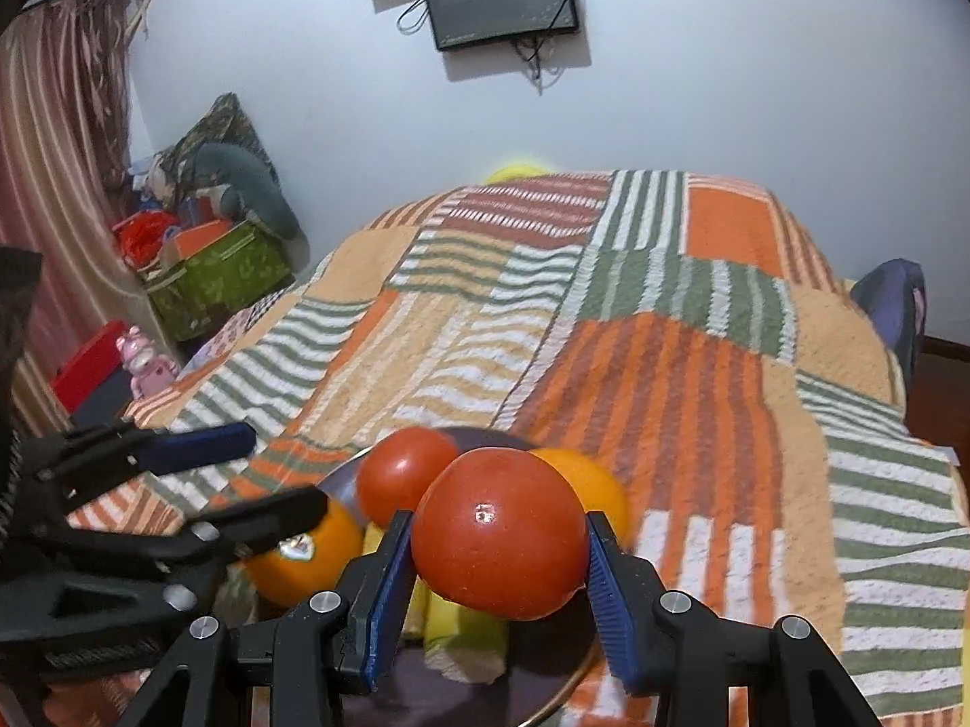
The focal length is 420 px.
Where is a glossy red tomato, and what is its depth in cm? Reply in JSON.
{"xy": [498, 529], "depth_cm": 8.8}
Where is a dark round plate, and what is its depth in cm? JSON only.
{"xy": [542, 707], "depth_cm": 13.7}
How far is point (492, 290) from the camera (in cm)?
40.0
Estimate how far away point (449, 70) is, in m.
0.89
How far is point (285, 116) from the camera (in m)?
1.05
